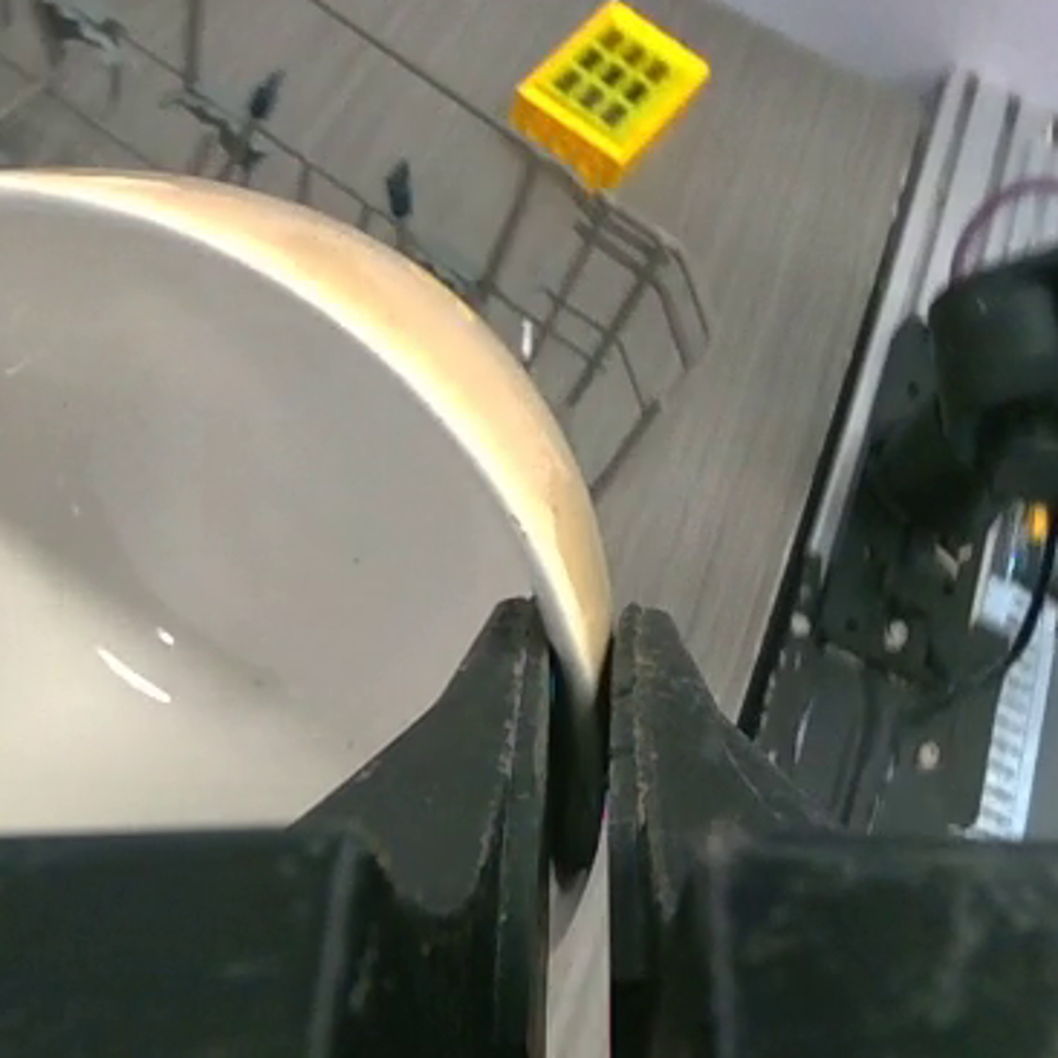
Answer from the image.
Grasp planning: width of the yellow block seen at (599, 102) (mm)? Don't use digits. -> sixty-nine millimetres
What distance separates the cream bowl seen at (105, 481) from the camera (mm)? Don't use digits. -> one hundred eighty-nine millimetres
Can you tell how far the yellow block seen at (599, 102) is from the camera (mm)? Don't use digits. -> six hundred twenty-nine millimetres
